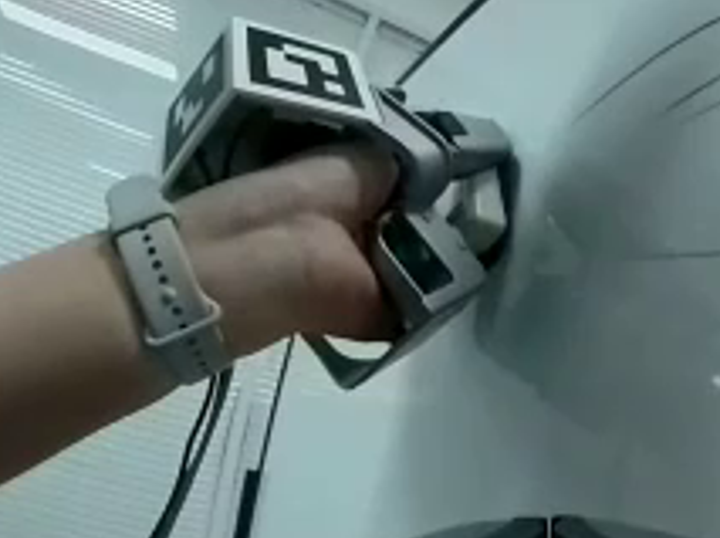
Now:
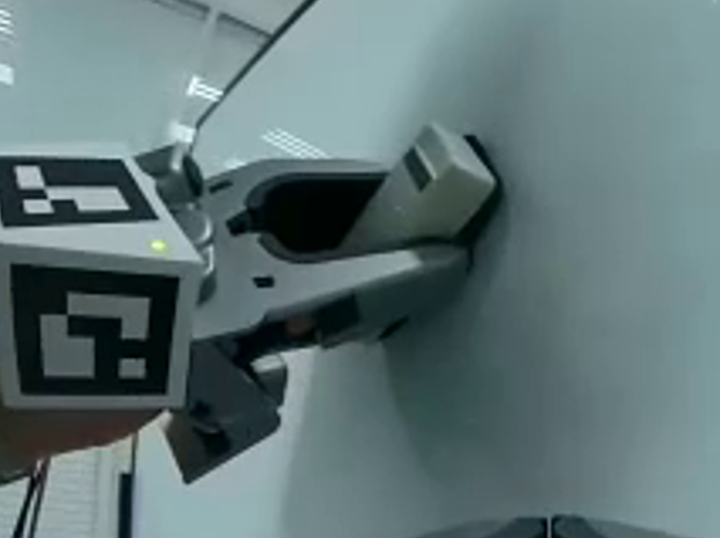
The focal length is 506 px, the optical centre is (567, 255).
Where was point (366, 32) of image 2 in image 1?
[567, 17]
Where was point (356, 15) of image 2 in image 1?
[551, 0]
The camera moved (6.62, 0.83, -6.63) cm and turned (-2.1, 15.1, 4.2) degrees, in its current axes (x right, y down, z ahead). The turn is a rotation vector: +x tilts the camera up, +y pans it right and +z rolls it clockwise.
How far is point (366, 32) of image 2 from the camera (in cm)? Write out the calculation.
Same point in image 1: (567, 17)
Lens distortion: too large to triangulate
Estimated depth: about 38.7 cm
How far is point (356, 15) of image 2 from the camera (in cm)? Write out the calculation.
Same point in image 1: (551, 0)
Lens distortion: too large to triangulate
Estimated depth: about 41.3 cm
